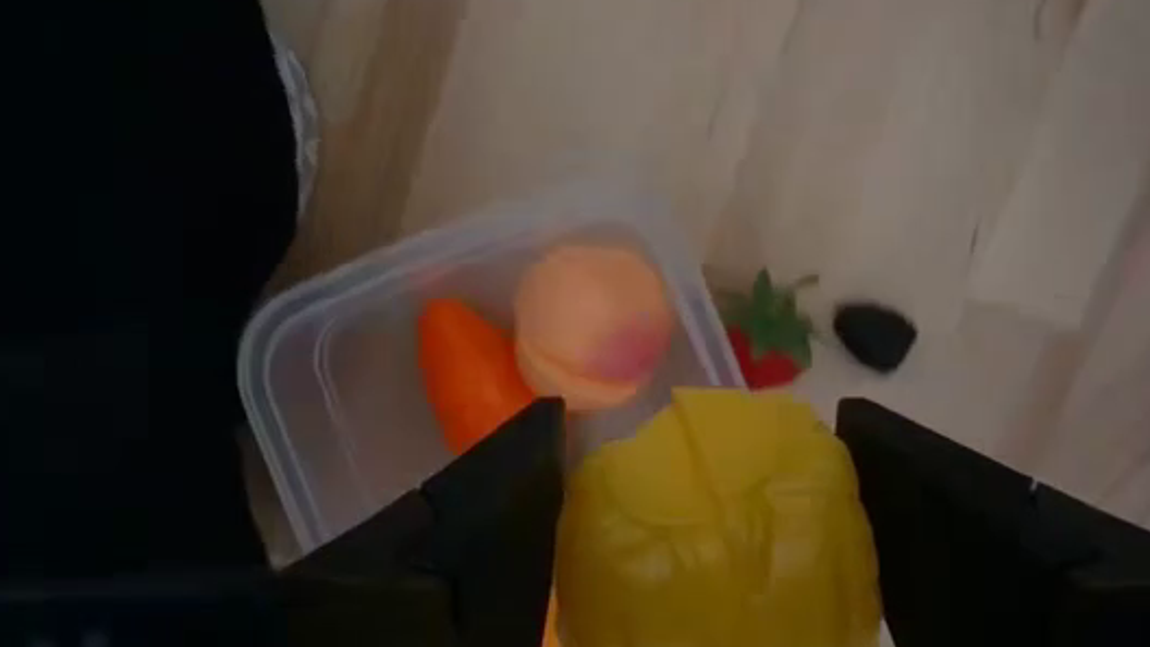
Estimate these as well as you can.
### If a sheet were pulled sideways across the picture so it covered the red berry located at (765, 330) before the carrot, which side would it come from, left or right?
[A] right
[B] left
[A]

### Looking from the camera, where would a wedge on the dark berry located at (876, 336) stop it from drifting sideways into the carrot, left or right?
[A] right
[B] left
[B]

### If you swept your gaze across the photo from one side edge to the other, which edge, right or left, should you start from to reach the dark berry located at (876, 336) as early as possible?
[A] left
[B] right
[B]

